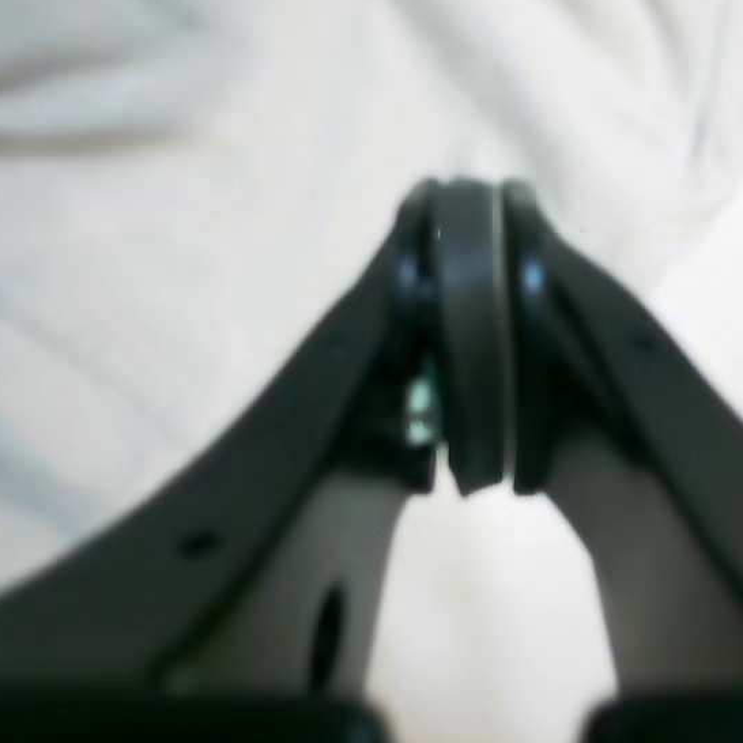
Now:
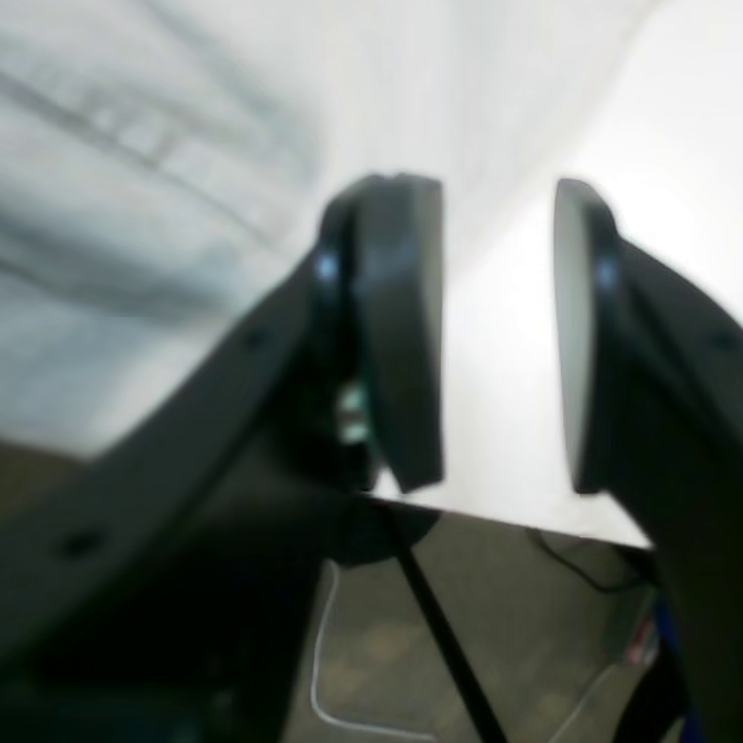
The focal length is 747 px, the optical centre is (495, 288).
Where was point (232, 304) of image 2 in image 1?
hidden
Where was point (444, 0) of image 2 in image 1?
hidden
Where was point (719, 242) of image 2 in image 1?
[537, 531]
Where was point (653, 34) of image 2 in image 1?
hidden
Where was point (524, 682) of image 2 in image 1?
hidden
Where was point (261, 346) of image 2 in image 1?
on the gripper
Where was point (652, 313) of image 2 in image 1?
on the gripper
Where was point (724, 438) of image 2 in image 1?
on the gripper
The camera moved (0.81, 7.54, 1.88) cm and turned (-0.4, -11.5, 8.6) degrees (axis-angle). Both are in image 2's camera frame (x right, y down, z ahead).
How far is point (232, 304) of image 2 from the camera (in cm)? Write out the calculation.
In image 1: hidden, so can't triangulate
Estimated depth ≈ 15.1 cm
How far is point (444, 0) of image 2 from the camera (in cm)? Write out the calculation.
In image 1: hidden, so can't triangulate
Estimated depth ≈ 15.4 cm
